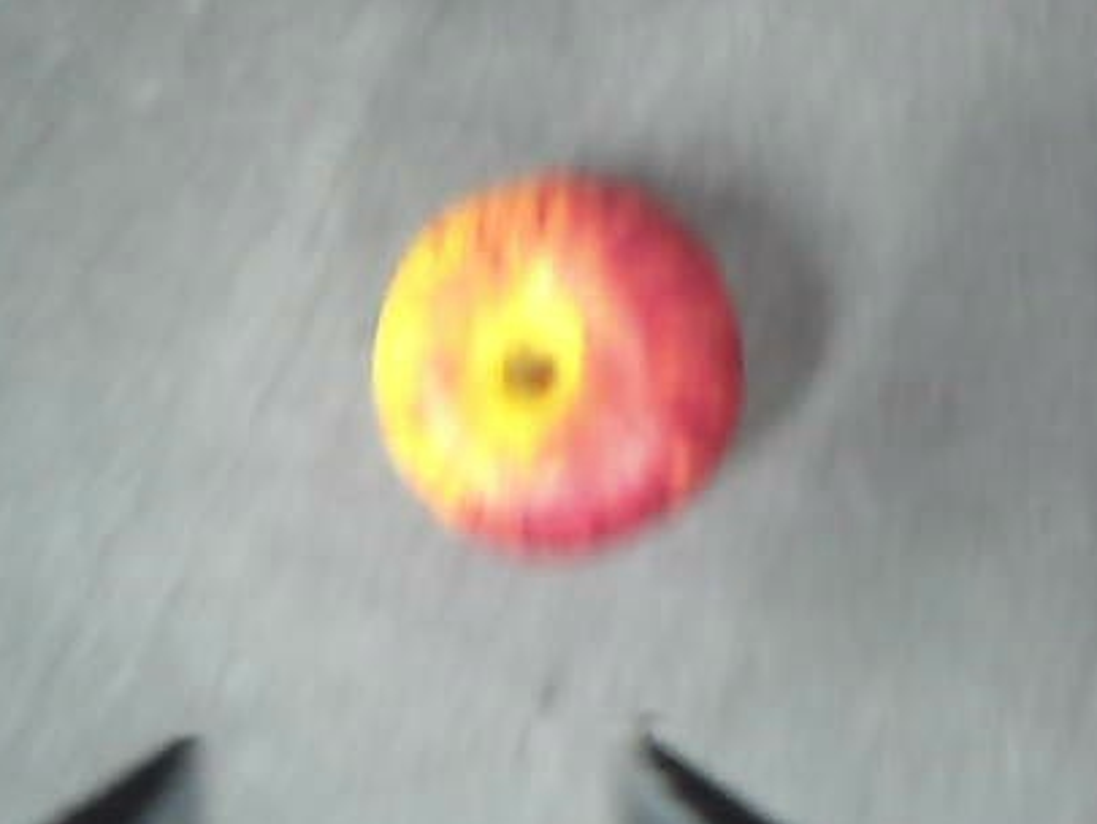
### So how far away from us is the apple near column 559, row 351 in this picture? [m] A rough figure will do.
0.22 m

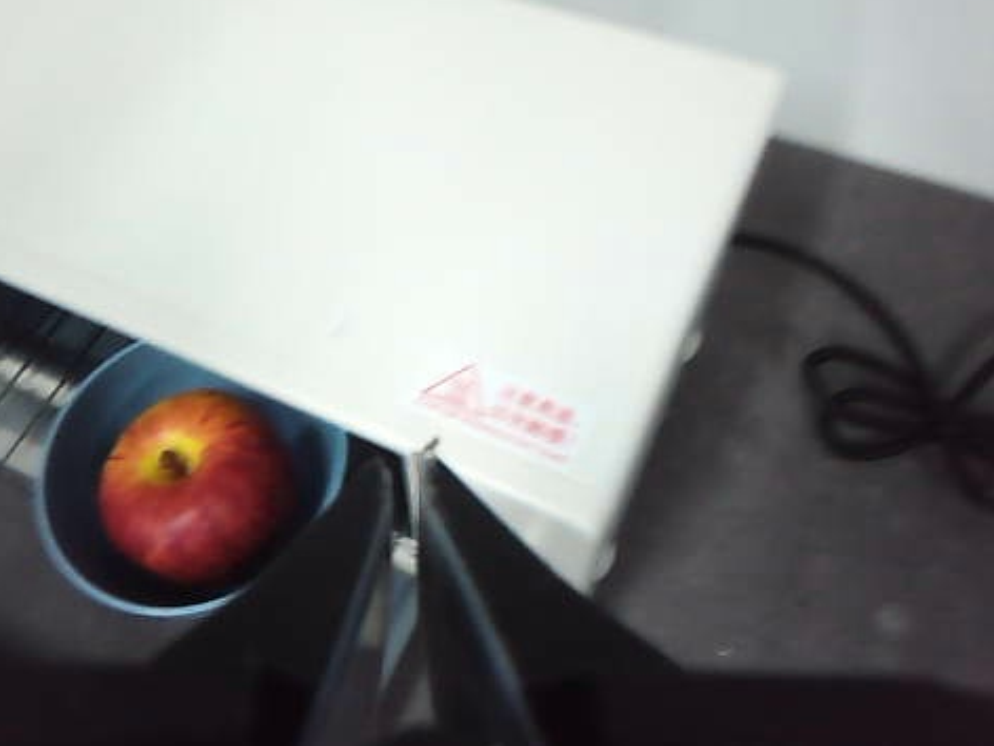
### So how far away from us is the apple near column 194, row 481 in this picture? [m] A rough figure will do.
0.36 m

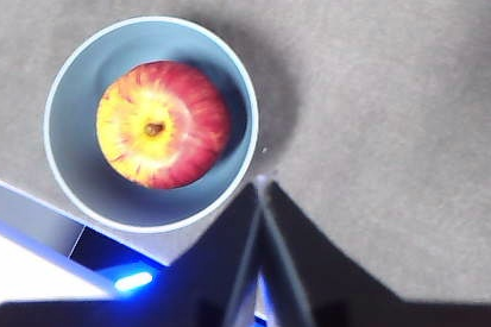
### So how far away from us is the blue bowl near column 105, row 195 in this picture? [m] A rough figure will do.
0.31 m

